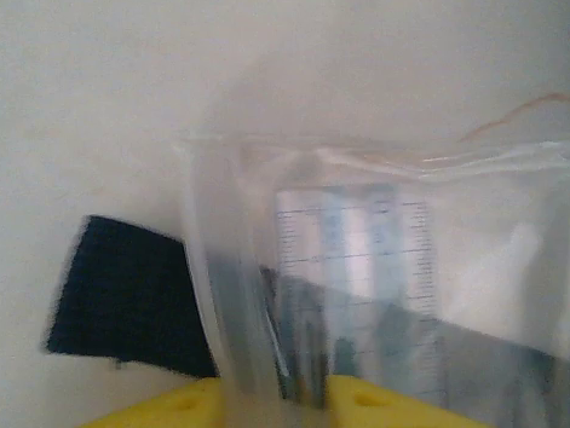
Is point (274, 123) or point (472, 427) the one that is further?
point (274, 123)

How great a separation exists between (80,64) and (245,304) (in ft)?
0.189

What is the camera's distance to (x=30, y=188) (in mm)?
89

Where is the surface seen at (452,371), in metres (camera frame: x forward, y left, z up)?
(0.100, -0.035, -0.033)

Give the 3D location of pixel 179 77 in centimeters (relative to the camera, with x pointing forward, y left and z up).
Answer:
(9.6, 2.1, 2.8)

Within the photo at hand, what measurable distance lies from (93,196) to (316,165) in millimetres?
44

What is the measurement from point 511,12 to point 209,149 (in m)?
0.077

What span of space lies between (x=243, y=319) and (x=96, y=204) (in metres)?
0.037

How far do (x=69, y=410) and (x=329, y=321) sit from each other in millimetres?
53

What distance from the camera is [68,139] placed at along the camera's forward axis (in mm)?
91

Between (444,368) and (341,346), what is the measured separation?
2.3cm

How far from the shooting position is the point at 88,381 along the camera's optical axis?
8.9 centimetres

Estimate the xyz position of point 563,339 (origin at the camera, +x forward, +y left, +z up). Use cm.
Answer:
(10.5, -6.1, -2.7)

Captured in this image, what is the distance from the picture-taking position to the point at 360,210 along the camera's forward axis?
0.098 meters

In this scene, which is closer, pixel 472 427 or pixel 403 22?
pixel 472 427

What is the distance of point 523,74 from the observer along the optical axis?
0.111m

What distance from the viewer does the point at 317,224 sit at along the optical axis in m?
0.097

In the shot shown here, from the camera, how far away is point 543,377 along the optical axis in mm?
104

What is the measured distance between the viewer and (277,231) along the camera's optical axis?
96mm

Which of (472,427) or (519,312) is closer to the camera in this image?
(472,427)

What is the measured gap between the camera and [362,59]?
0.104 metres
